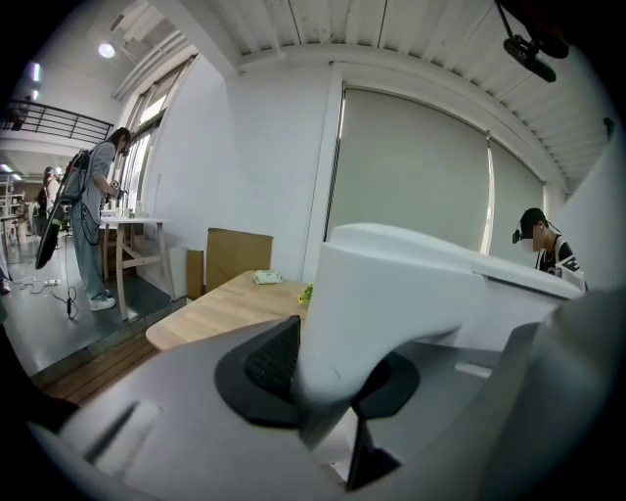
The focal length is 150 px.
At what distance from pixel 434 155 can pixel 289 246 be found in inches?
62.15

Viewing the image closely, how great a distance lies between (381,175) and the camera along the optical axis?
112.8 cm

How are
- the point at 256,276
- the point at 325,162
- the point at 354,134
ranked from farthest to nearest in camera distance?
1. the point at 354,134
2. the point at 325,162
3. the point at 256,276

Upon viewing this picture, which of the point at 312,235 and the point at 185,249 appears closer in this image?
the point at 312,235

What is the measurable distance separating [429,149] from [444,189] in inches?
16.01

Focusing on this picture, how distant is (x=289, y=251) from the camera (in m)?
1.08

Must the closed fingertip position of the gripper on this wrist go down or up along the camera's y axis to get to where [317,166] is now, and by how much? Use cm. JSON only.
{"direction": "up", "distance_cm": 63.5}

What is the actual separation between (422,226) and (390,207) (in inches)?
13.22

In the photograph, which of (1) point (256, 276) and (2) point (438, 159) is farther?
(2) point (438, 159)

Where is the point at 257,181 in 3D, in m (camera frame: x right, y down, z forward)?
(-0.435, -0.523, 1.050)

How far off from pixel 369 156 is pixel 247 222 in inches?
46.13

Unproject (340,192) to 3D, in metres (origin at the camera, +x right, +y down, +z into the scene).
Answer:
(0.230, -0.479, 1.195)

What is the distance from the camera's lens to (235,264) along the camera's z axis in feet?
3.71

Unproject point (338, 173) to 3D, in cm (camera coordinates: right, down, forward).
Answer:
(21.7, -64.5, 118.0)

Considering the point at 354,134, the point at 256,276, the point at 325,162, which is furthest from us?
the point at 354,134

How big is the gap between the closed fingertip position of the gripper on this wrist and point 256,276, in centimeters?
80.1

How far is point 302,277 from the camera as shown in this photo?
3.513 feet

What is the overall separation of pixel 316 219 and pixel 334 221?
0.889 ft

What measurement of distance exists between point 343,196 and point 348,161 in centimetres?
31.5

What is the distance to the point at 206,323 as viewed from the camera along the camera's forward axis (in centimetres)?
42.3

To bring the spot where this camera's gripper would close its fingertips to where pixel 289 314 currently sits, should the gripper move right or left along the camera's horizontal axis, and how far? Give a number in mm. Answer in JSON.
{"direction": "left", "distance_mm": 112}

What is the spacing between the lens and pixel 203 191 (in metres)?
1.13

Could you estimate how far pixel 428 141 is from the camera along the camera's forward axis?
1005mm

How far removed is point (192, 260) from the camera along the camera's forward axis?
1.18 metres

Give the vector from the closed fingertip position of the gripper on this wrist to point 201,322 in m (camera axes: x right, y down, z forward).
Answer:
(-0.406, 0.211, 0.310)

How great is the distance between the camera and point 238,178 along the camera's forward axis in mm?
1069

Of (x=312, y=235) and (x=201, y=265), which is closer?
(x=312, y=235)
